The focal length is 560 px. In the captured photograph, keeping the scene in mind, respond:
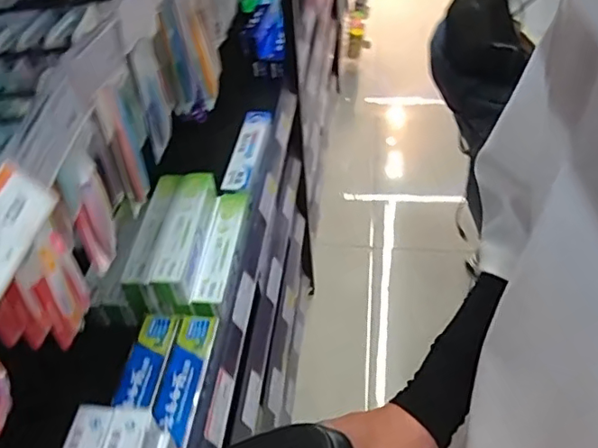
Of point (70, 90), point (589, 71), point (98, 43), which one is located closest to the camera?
point (589, 71)

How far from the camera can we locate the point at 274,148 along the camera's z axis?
113.5 cm

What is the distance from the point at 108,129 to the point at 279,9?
93.0 centimetres

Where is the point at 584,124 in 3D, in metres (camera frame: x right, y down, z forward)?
(0.148, -0.052, 0.302)

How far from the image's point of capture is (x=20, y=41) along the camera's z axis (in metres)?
0.518

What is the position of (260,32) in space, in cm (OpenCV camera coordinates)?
(-9.2, -44.5, 128.5)

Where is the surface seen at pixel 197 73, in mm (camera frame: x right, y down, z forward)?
(-146, -216, 793)

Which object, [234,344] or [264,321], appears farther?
[264,321]

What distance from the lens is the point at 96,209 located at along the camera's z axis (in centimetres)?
55.0

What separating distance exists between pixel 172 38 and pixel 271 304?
593mm

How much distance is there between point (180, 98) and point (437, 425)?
22.68 inches

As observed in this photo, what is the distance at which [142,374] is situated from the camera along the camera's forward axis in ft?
2.369

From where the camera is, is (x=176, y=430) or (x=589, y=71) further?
(x=176, y=430)

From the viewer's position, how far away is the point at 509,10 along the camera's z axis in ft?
3.772

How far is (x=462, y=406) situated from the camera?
1.458 ft

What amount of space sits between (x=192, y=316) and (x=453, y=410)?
43.3 cm

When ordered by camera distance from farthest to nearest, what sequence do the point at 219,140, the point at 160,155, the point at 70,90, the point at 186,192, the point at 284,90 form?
the point at 219,140
the point at 284,90
the point at 186,192
the point at 160,155
the point at 70,90

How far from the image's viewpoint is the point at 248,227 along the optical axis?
3.074 feet

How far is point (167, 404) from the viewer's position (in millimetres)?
689

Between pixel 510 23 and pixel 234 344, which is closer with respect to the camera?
pixel 234 344

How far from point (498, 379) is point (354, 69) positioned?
2448mm

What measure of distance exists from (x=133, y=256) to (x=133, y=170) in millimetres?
188

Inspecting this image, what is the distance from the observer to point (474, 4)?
3.869 feet
